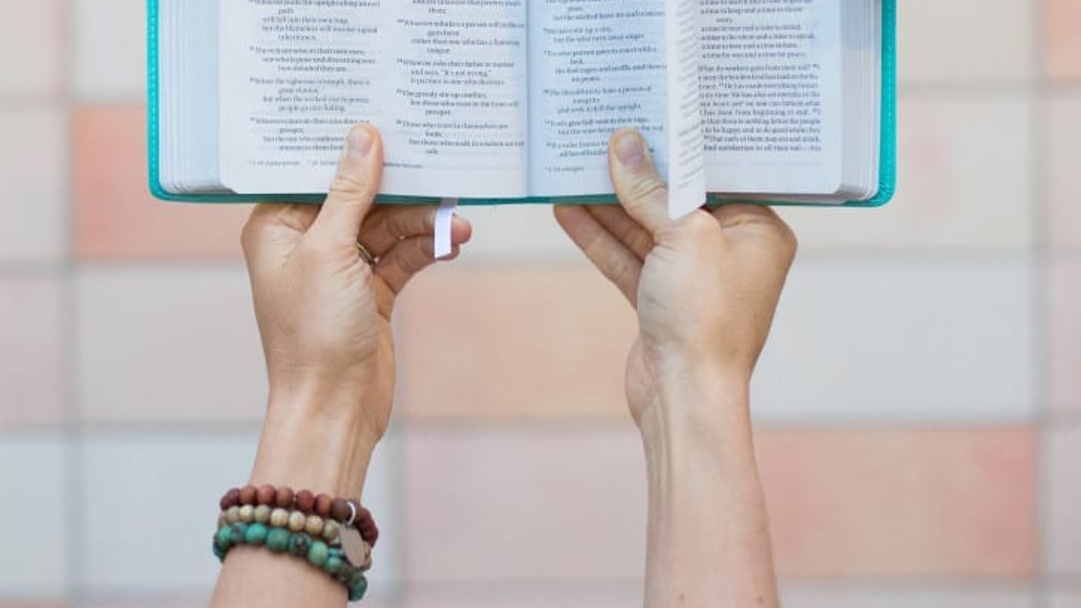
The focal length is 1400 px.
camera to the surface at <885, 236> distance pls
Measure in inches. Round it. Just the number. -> 38
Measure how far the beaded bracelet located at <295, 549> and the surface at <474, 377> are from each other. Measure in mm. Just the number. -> 382
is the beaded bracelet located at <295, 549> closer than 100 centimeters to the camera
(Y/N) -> Y.
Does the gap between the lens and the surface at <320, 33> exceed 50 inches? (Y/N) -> N.
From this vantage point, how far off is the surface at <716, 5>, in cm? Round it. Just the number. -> 65
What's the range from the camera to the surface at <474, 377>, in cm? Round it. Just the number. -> 97
